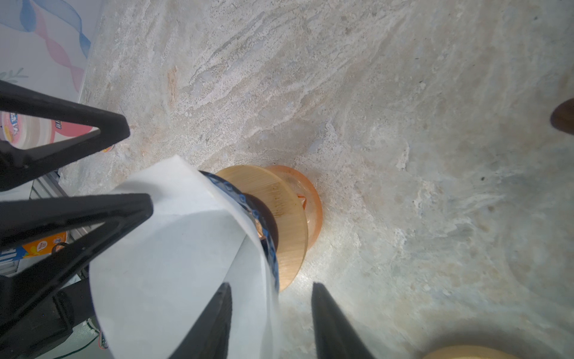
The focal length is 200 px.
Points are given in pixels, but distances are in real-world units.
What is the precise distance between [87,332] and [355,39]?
26.10 inches

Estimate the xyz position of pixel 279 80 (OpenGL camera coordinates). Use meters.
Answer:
(0.009, 0.111, -0.241)

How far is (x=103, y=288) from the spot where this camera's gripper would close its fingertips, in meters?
0.084

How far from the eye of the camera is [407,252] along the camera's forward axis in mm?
204

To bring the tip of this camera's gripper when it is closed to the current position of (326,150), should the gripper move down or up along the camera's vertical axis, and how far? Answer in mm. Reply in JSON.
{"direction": "up", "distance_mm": 80}

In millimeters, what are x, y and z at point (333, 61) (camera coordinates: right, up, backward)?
(67, 120, -218)

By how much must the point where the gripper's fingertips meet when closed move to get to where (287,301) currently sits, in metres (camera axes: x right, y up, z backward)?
(0.021, -0.096, -0.161)

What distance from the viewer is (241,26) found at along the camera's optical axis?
0.254m

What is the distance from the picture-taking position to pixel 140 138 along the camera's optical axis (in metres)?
0.331

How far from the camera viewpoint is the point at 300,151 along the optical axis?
238 mm

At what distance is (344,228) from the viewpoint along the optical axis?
0.738 feet

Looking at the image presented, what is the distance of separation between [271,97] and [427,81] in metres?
0.159

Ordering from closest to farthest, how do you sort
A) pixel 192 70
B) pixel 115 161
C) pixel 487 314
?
pixel 487 314
pixel 192 70
pixel 115 161

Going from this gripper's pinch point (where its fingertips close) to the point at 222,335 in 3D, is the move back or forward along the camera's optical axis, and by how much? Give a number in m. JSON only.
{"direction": "back", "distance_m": 0.017}

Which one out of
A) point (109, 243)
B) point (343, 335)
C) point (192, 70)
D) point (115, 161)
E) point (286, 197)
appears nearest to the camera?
point (343, 335)

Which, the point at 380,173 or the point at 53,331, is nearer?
the point at 380,173

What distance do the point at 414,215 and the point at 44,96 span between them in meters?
0.286

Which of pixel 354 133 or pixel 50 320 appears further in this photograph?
pixel 50 320

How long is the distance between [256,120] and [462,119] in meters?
0.207

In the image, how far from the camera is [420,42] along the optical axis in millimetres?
190

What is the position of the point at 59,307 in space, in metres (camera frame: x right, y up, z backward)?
(-0.324, -0.184, -0.306)

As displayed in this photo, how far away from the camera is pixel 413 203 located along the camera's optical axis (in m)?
0.200

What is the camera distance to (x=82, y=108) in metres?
0.112

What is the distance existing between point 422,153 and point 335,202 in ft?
0.308

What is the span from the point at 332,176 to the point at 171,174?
7.01 inches

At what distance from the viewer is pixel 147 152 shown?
0.328m

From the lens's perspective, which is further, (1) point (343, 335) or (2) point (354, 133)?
(2) point (354, 133)
